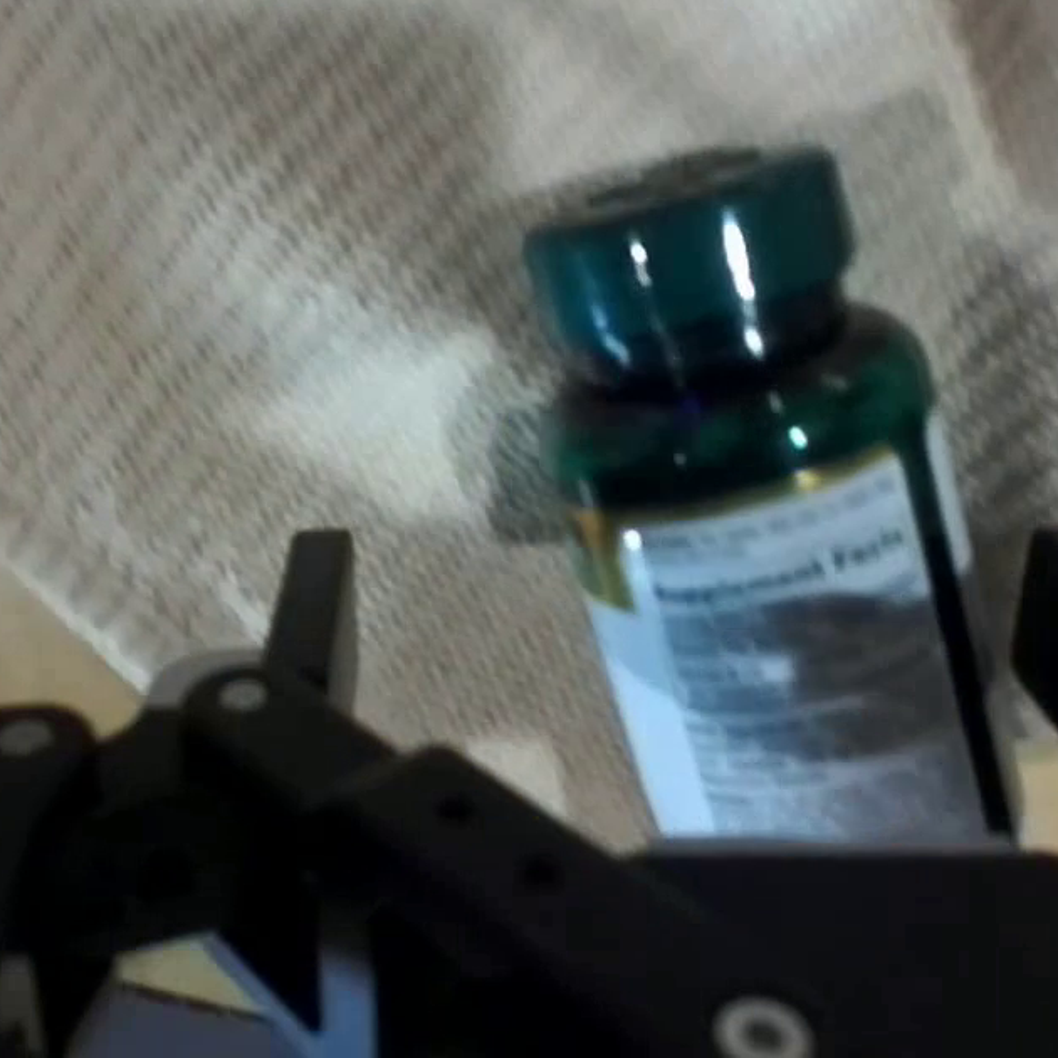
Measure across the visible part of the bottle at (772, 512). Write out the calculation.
True size ≈ 4.7 cm
Opposite edges: (579, 558), (951, 470)
Apparent size = √((951 - 579)² + (558 - 470)²) = 382 px
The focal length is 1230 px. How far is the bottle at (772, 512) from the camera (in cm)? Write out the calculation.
Distance = focal length × true size / apparent size = 1230 × 4.7 / 382 = 15.1 cm
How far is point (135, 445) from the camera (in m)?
0.194
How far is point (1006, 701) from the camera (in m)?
0.169
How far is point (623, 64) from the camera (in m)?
0.174
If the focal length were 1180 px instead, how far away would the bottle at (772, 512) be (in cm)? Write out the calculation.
Distance = focal length × true size / apparent size = 1180 × 4.7 / 382 = 14.5 cm
